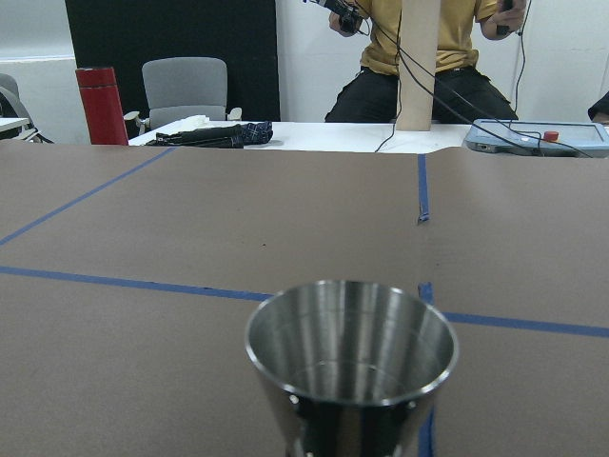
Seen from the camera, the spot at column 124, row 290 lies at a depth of 1.1 feet.
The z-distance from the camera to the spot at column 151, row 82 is 7.5 feet.
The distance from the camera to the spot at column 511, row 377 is 0.8 feet.
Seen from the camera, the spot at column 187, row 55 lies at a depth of 7.6 feet.
